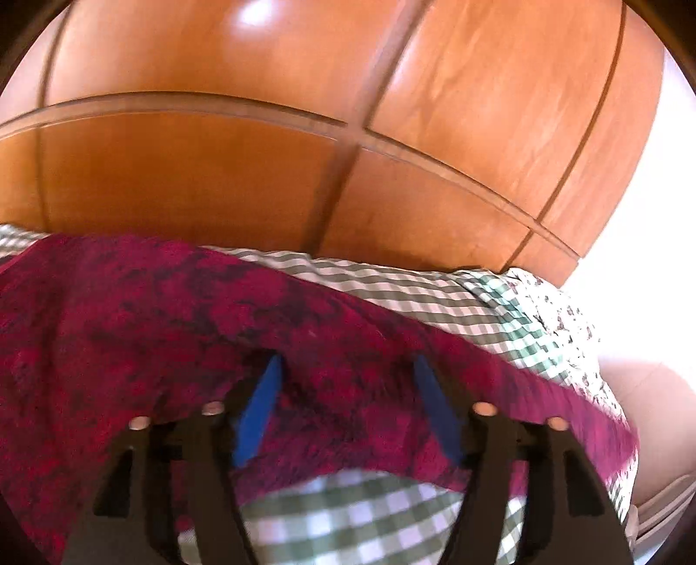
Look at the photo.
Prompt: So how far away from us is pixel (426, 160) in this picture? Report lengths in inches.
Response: 10.9 inches

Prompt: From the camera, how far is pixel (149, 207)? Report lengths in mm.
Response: 221 millimeters

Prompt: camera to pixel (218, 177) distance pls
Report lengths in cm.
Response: 23.2 centimeters

